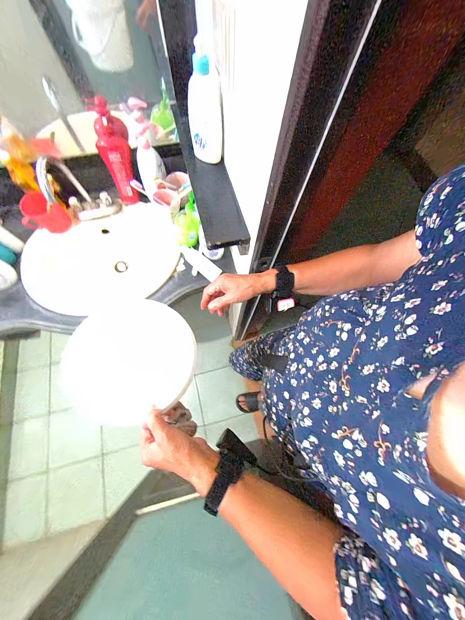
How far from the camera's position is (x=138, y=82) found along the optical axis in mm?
1050

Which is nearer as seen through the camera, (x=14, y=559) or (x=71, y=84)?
(x=14, y=559)

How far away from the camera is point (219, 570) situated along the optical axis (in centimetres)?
45.8

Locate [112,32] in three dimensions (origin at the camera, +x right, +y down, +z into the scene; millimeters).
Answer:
(-483, -1122, 836)

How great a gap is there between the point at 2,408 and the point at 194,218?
5.422 feet

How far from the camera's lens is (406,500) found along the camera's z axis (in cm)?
15.6

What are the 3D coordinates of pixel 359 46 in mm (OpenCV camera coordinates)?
(108, -223, 175)

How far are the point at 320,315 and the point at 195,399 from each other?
1.198 metres

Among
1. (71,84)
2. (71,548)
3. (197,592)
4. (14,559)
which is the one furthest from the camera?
(71,84)

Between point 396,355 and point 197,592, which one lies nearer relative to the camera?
point 396,355

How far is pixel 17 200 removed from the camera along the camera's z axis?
2.468ft

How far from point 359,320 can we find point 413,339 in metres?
0.068

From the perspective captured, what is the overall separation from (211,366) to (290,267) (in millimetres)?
1109

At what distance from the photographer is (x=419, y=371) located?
0.157 meters

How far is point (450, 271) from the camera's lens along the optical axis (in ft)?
0.604

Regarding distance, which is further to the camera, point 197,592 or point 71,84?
point 71,84

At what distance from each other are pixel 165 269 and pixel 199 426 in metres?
0.945

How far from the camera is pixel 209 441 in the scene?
1.193 m

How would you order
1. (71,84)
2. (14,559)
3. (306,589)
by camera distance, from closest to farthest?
1. (306,589)
2. (14,559)
3. (71,84)

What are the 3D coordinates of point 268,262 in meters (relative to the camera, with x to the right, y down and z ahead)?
(0.086, -0.114, 0.495)

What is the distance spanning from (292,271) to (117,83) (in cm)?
143.6

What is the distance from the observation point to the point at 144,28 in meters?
0.786

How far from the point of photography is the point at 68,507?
1.163 m
